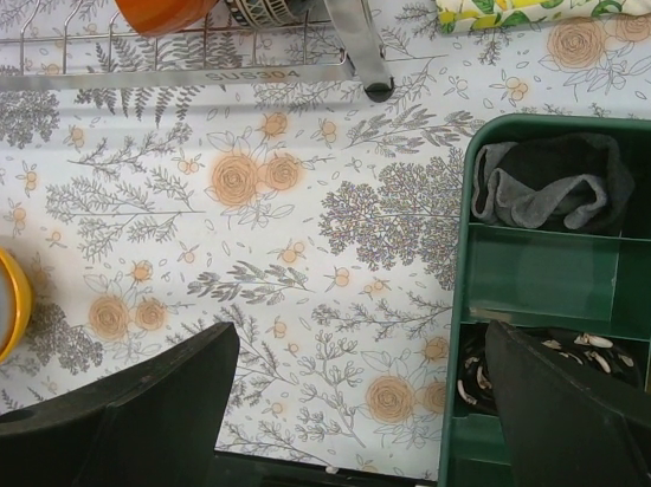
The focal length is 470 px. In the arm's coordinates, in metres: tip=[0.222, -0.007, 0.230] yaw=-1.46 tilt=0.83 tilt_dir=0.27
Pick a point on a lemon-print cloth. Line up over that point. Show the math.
Lemon-print cloth: at (468, 6)
Where the gripper would land: (411, 282)
Offset right in the image ~ 0.040 m
Offset up in the image ~ 0.195 m
Image right, in the arm's axes = (cos(yaw), sin(yaw)) = (cos(-1.46), sin(-1.46)) = (0.111, -0.994)
Image up, in the arm's axes = (-sin(yaw), cos(yaw)) = (0.994, 0.111)
Move = offset right * image right + offset up * image up = 0.040 * (0.111, -0.994) + 0.195 * (0.994, 0.111) = (0.198, -0.018) m
New position = tip + move = (0.222, -0.007) + (0.198, -0.018) = (0.420, -0.025) m
Distance to move = sqrt(0.198**2 + (-0.018)**2) = 0.199 m
Lined up already (within 0.02 m)? 0.199 >= 0.02, so no
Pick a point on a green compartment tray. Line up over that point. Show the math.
Green compartment tray: at (642, 290)
Where the gripper would land: (411, 282)
Offset right in the image ~ 0.148 m
Offset up in the image ~ 0.001 m
Image right, in the arm's axes = (cos(yaw), sin(yaw)) = (cos(-1.46), sin(-1.46)) = (0.111, -0.994)
Image up, in the arm's axes = (-sin(yaw), cos(yaw)) = (0.994, 0.111)
Move = offset right * image right + offset up * image up = 0.148 * (0.111, -0.994) + 0.001 * (0.994, 0.111) = (0.017, -0.147) m
New position = tip + move = (0.222, -0.007) + (0.017, -0.147) = (0.239, -0.154) m
Distance to move = sqrt(0.017**2 + (-0.147)**2) = 0.148 m
Lined up already (within 0.02 m)? 0.148 >= 0.02, so no
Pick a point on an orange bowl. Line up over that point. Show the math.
Orange bowl: at (158, 10)
Where the gripper would land: (411, 282)
Offset right in the image ~ -0.148 m
Offset up in the image ~ 0.171 m
Image right, in the arm's axes = (cos(yaw), sin(yaw)) = (cos(-1.46), sin(-1.46)) = (0.111, -0.994)
Image up, in the arm's axes = (-sin(yaw), cos(yaw)) = (0.994, 0.111)
Move = offset right * image right + offset up * image up = -0.148 * (0.111, -0.994) + 0.171 * (0.994, 0.111) = (0.154, 0.166) m
New position = tip + move = (0.222, -0.007) + (0.154, 0.166) = (0.376, 0.159) m
Distance to move = sqrt(0.154**2 + 0.166**2) = 0.226 m
Lined up already (within 0.02 m)? 0.226 >= 0.02, so no
